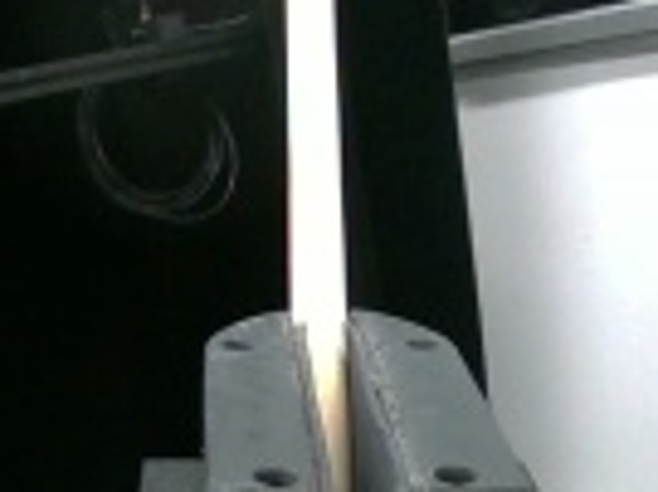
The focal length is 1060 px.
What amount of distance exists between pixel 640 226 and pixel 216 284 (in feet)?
1.986

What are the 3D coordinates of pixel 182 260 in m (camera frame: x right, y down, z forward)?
(-0.208, 0.022, 1.485)

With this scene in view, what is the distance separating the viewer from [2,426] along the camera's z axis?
130.1cm

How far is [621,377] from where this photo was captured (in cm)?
163.5

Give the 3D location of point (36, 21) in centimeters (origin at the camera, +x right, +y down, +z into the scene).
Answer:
(-36.6, -27.8, 131.7)

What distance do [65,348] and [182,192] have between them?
0.914 ft

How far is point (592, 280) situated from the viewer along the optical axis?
5.330 ft

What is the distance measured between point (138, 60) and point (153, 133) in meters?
0.111

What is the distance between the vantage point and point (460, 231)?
4.781ft

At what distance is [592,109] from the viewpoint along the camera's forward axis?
155.0cm

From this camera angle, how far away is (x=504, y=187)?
1.690 m

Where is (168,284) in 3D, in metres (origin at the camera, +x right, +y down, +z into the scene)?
(-0.227, 0.056, 1.472)

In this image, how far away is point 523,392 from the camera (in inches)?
69.85

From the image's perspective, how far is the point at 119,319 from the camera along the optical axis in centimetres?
141.6

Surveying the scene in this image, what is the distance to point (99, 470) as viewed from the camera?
1397 mm
